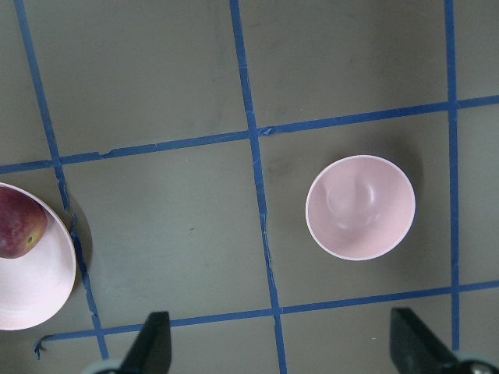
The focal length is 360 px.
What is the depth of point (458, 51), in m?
0.407
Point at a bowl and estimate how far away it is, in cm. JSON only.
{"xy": [361, 200], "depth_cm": 44.2}
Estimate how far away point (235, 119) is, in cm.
42.7
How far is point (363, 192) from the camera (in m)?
0.439
